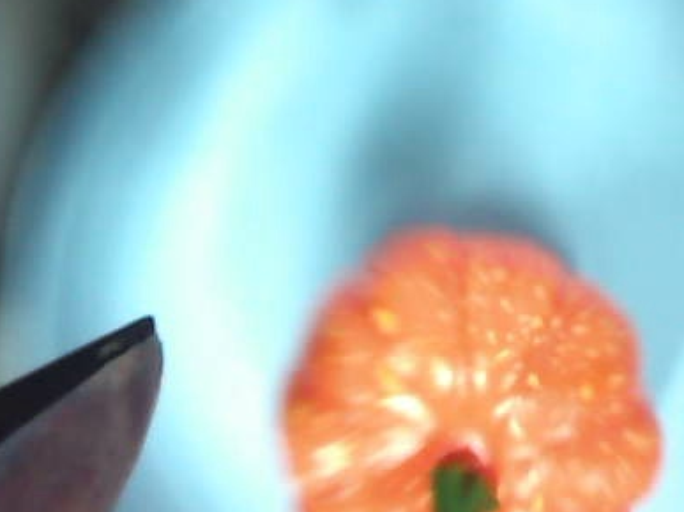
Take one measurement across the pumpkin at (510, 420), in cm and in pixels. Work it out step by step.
True span ≈ 7.1 cm
Edge pixels: (283, 401), (660, 434)
Apparent span = √((660 - 283)² + (434 - 401)²) = 378 px
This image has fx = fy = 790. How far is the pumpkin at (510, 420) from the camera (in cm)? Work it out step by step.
Distance = focal length × true span / apparent span = 790 × 7.1 / 378 = 14.8 cm
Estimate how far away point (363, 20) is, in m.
0.20
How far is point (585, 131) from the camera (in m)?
0.20
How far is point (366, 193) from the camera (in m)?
0.20
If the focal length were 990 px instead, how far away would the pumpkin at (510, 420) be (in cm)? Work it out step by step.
Distance = focal length × true span / apparent span = 990 × 7.1 / 378 = 18.6 cm
